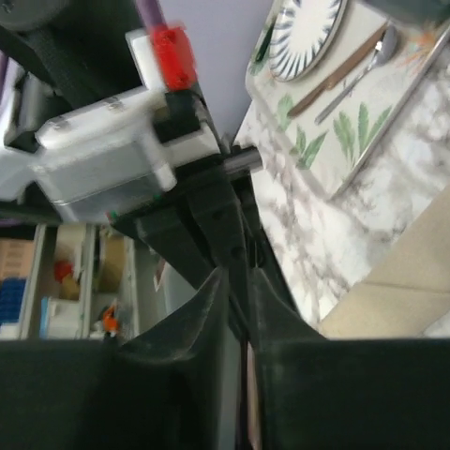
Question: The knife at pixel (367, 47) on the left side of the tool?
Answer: No.

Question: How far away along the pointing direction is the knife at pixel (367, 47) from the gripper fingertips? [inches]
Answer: Close to 15.8 inches.

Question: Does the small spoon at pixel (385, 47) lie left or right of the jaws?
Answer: Right for the small spoon at pixel (385, 47).

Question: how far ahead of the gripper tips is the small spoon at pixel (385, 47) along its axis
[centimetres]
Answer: 36.3 centimetres in the pointing direction.

